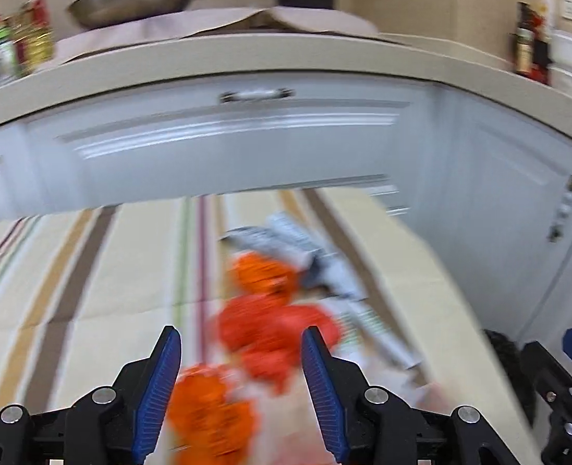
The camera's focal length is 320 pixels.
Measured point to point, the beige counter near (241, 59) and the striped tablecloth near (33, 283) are 42 centimetres apart.
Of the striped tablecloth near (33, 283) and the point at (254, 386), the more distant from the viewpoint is the striped tablecloth near (33, 283).
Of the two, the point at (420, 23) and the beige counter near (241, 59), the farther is the point at (420, 23).
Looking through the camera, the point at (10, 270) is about 29 centimetres away.
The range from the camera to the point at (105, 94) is 40 centimetres.
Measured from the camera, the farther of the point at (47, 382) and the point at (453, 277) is the point at (453, 277).
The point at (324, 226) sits 38 centimetres from the camera.
